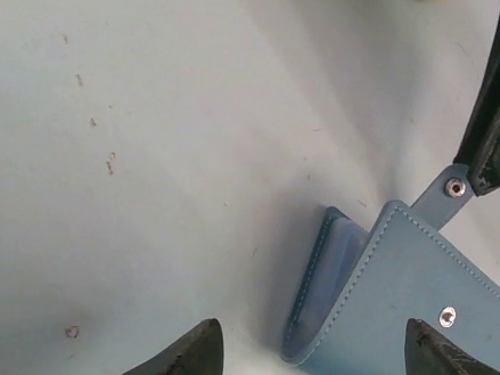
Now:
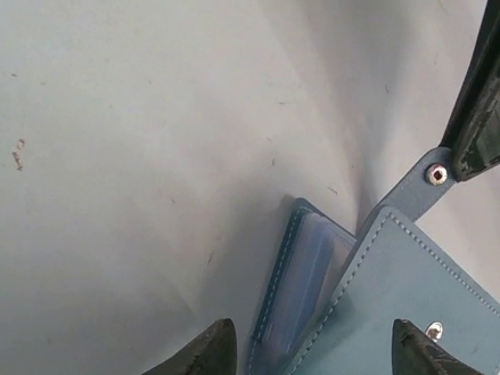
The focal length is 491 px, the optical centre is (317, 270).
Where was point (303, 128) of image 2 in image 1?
[335, 151]
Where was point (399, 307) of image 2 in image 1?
[411, 293]
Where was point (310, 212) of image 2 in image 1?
[339, 217]
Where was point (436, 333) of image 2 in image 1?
[449, 316]
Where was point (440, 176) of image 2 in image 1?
[458, 189]
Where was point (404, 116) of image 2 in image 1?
[429, 144]
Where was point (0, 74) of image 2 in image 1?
[101, 106]
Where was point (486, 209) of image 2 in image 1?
out of view
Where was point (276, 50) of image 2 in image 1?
[311, 89]
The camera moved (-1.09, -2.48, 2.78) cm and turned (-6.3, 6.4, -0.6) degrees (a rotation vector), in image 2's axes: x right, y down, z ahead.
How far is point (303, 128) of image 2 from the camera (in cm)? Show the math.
Match in image 1: (335, 151)
Lens distortion: small
Without the rotation = (335, 151) rotated by (6.3, -6.4, 0.6) degrees = (281, 92)
Shift in y = 92 − 128 = -36 px
Pixels from centre = 92 − 270 = -178 px
Depth = (focal length × move down − pixels from centre × move ahead) / shift = (491 × (-2.48) − (-178) × 2.78) / (-36) = (-1217.68 − (-494.84)) / (-36) = -722.84 / (-36) = 20.1 cm
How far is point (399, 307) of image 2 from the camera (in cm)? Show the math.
Match in image 1: (411, 293)
Lens distortion: small
Without the rotation = (411, 293) rotated by (6.3, -6.4, 0.6) degrees = (355, 240)
Shift in y = 240 − 307 = -67 px
Pixels from centre = 240 − 270 = -30 px
Depth = (focal length × move down − pixels from centre × move ahead) / shift = (491 × (-2.48) − (-30) × 2.78) / (-67) = (-1217.68 − (-83.4)) / (-67) = -1134.28 / (-67) = 16.9 cm
